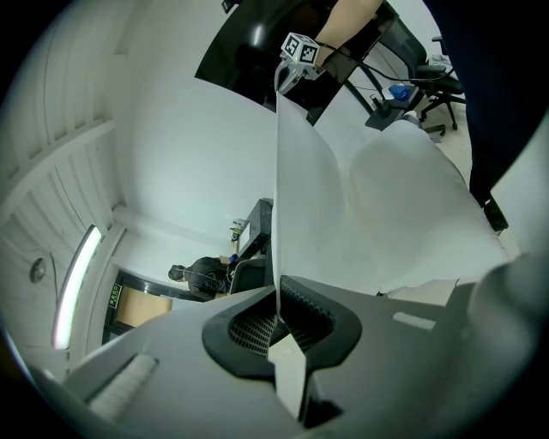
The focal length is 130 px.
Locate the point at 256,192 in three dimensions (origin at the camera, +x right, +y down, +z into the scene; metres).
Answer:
(-0.240, -0.266, 1.479)

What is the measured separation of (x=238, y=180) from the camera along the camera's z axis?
1.341m

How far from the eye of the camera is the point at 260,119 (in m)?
0.938

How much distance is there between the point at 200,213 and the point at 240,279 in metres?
1.489

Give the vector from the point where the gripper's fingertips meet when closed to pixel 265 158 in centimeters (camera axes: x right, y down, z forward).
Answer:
(-11.7, -61.0, 108.5)

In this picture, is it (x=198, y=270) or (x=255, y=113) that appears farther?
(x=198, y=270)

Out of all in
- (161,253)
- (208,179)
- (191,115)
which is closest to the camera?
(191,115)

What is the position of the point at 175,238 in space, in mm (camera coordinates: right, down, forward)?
(-1531, 356, 1654)

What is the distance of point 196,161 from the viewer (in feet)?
3.692

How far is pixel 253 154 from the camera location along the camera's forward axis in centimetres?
115.8

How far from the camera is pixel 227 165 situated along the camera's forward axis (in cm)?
120.2

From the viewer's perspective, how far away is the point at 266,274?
48.6 cm

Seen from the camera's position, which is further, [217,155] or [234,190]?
[234,190]

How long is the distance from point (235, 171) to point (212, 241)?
1270 mm

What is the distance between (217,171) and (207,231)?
3.593ft

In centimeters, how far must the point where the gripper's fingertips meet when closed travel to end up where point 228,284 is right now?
138.9

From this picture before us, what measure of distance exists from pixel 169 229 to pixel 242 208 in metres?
1.226

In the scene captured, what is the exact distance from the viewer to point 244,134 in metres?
1.013

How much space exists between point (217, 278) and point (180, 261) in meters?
1.011

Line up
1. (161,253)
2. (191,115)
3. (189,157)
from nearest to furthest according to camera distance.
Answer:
(191,115) → (189,157) → (161,253)

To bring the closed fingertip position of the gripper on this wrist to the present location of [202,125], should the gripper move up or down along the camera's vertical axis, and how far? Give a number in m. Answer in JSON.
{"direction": "up", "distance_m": 0.832}

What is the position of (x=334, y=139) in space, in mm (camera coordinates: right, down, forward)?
(577, -755, 1115)

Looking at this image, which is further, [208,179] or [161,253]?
[161,253]

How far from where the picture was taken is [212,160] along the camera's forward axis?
1.147 m

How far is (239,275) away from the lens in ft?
1.587

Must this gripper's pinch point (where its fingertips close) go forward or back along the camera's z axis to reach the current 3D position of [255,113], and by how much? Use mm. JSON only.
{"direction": "forward", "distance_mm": 788}

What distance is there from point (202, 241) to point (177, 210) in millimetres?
606
